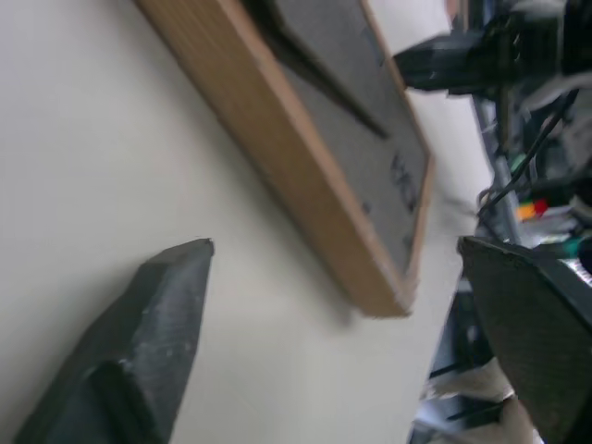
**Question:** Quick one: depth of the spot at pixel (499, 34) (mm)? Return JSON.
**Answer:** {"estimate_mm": 203}

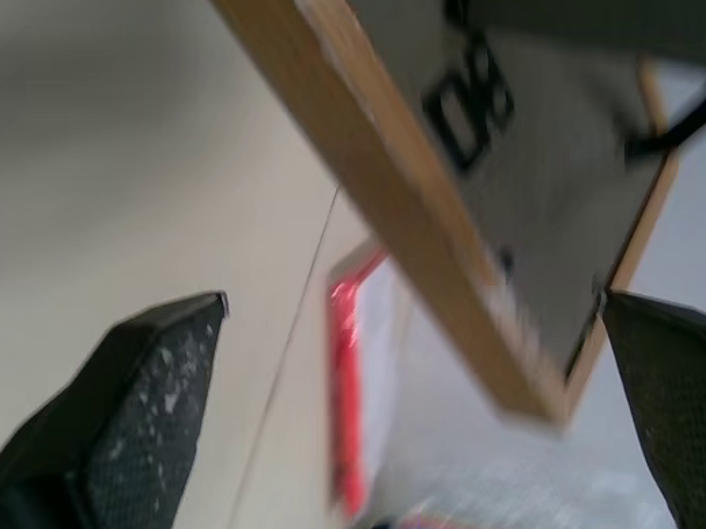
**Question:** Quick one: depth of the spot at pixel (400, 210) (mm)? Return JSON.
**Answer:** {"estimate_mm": 108}

